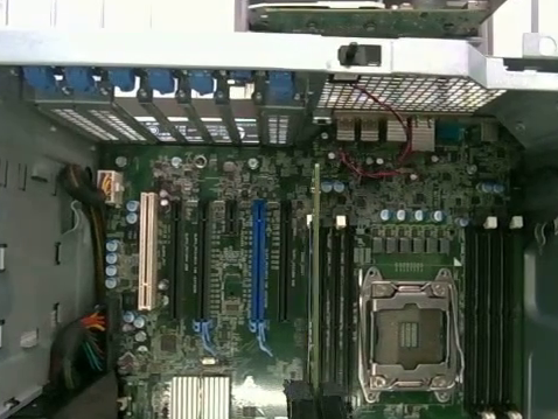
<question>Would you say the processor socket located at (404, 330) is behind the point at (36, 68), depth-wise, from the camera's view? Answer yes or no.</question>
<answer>Yes.</answer>
